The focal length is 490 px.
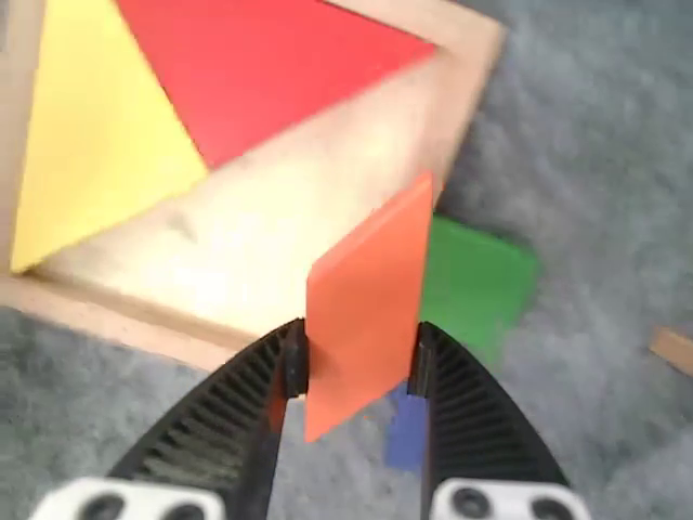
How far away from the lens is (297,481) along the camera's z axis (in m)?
0.18

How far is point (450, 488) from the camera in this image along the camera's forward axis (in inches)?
2.94

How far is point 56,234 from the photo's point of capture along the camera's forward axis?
14.3 centimetres

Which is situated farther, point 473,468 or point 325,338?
point 325,338

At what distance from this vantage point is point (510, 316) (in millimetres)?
147

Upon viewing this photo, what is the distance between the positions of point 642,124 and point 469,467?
11.2 cm

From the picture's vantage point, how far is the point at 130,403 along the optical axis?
0.569 feet

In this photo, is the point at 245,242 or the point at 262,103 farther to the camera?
the point at 245,242

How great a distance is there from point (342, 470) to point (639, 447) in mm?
105

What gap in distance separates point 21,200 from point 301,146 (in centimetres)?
8.1

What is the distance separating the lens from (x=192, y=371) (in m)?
0.17

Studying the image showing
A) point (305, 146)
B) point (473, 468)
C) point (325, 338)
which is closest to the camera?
point (473, 468)

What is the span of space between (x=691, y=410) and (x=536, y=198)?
9.6 centimetres

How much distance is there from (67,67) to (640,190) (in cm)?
16.3

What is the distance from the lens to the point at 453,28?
124mm

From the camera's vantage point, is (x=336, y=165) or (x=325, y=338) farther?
(x=336, y=165)

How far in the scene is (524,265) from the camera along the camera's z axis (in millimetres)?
142

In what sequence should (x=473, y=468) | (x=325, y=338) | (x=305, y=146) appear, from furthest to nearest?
(x=305, y=146) > (x=325, y=338) > (x=473, y=468)

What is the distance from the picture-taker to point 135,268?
0.15 meters

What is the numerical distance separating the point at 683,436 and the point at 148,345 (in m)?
0.18

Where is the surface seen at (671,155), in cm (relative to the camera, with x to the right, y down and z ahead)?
(9.5, -2.8, 14.1)

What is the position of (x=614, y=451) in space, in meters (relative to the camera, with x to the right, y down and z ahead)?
(0.097, 0.070, 0.174)

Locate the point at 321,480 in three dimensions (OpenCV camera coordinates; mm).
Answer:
(-7, 84, 183)
